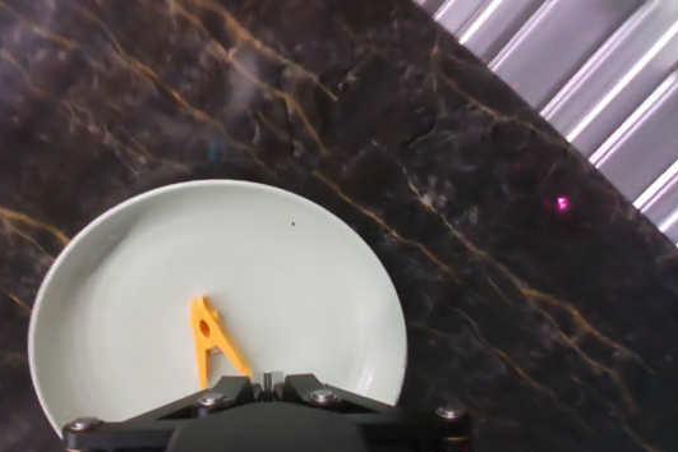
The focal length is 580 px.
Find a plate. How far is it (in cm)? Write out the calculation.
Pixel: (233, 241)
Opposite edges: (32, 315), (391, 283)
Size in the image = √((391 − 32)² + (315 − 283)²) = 360 px
True size ≈ 18.3 cm
Distance = focal length × true size / size in the image = 580 × 18.3 / 360 = 29.5 cm
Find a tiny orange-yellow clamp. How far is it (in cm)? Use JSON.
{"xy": [211, 332], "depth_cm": 31.7}
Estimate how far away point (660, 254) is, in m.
0.328
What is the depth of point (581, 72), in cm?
29.9
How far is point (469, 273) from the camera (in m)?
0.327
